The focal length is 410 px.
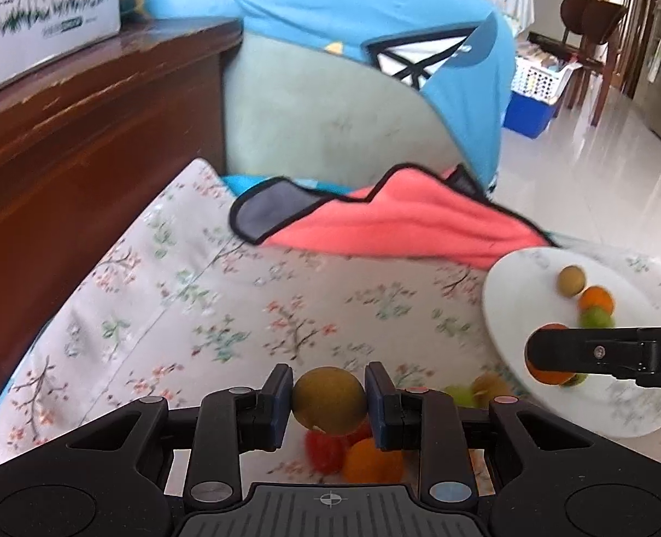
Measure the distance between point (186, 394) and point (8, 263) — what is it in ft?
0.458

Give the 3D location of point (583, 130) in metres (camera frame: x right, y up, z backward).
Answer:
(1.401, 0.773, -1.864)

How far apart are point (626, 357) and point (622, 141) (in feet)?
8.392

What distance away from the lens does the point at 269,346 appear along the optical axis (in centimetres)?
26.8

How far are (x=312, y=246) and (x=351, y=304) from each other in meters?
0.069

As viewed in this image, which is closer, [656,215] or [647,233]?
[647,233]

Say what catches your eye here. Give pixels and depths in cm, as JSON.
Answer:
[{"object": "brownish-yellow fruit", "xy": [330, 398], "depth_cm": 13.3}]

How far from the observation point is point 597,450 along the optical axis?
6.2 centimetres

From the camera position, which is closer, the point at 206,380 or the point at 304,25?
the point at 206,380

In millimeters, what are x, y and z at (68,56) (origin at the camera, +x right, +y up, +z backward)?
(-200, 162, -233)

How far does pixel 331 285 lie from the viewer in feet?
1.057

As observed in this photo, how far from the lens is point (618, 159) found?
5.349 ft

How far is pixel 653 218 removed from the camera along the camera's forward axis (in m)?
1.198

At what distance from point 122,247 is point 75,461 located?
251mm

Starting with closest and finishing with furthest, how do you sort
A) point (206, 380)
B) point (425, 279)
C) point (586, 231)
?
point (206, 380)
point (425, 279)
point (586, 231)

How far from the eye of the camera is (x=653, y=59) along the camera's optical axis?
2.268 meters

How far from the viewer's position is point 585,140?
174.0cm

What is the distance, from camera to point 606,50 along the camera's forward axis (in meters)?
1.711
